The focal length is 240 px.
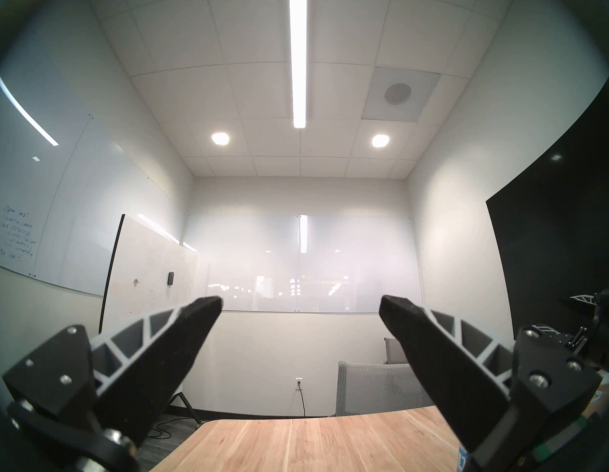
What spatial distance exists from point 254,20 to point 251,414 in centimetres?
360.5

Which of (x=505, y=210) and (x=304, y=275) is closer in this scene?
(x=505, y=210)

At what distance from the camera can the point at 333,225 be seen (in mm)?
3131

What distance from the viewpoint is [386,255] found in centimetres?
298.8

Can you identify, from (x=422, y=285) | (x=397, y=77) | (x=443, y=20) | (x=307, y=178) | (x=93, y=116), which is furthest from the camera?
(x=307, y=178)

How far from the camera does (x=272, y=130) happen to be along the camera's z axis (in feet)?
8.369

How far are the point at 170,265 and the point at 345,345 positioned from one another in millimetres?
2043

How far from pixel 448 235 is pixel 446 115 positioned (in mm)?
1221

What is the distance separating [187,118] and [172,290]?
1785 millimetres

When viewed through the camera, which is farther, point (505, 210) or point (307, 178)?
point (307, 178)

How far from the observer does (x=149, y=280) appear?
6.217ft

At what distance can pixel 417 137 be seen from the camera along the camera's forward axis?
2568 mm

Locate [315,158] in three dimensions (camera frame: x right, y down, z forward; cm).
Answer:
(14.7, -97.9, 298.7)

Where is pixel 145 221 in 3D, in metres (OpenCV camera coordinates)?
(-1.607, -0.147, 2.261)

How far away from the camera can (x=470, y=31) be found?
1.374 metres

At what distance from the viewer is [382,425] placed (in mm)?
756

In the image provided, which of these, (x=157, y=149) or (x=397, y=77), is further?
(x=157, y=149)

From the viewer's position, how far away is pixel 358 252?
9.851ft

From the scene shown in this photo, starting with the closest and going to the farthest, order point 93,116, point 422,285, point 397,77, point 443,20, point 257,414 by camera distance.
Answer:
point 443,20 → point 93,116 → point 397,77 → point 257,414 → point 422,285

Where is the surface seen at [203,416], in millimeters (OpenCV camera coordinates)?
(-1117, 2005, 2338)

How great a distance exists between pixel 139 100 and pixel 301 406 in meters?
3.564

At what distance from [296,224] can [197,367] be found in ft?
6.832

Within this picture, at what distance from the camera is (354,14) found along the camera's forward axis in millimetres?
1418
